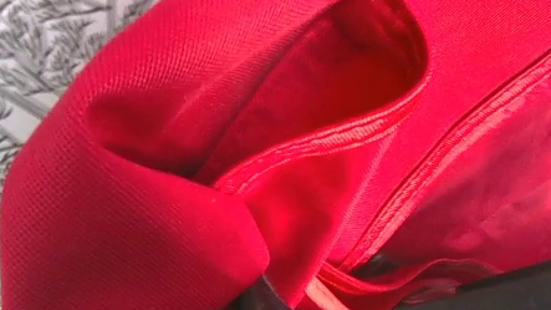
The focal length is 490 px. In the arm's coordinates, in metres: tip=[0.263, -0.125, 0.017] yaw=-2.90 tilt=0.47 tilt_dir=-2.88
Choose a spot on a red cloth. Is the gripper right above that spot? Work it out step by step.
Red cloth: at (399, 84)
Going straight down, the gripper lands at: (218, 263)
Offset right in the image ≈ 0.033 m
Offset up in the image ≈ 0.067 m
Image right, in the arm's axes = (cos(yaw), sin(yaw)) = (cos(-2.90), sin(-2.90)) = (-0.971, -0.239)
Image up, in the arm's axes = (-sin(yaw), cos(yaw)) = (0.239, -0.971)
Move = offset right × image right + offset up × image up = 0.033 × (-0.971, -0.239) + 0.067 × (0.239, -0.971) = (-0.016, -0.073) m
New position = tip + move = (0.263, -0.125) + (-0.016, -0.073) = (0.247, -0.198) m
Distance to move = √((-0.016)² + (-0.073)²) = 0.075 m
Lined up (within 0.02 m)? 0.075 ≥ 0.02, so no
